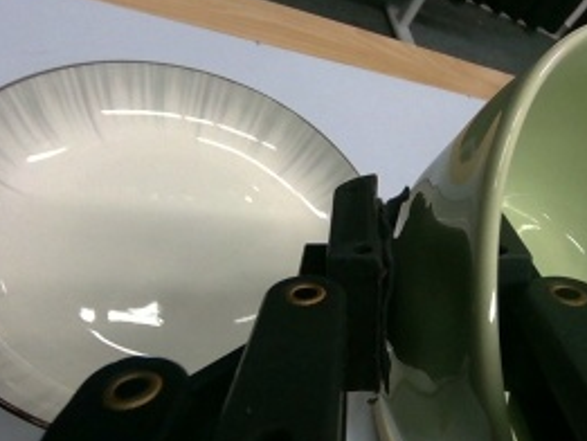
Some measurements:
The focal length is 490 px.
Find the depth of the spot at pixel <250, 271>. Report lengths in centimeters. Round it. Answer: 23 cm
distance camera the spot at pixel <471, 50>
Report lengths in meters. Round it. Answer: 2.00 m
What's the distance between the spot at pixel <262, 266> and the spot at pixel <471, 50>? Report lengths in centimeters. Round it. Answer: 207 cm
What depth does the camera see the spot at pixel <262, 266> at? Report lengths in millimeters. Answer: 233 mm
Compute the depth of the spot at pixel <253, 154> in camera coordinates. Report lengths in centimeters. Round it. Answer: 27 cm
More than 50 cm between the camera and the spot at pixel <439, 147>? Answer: No
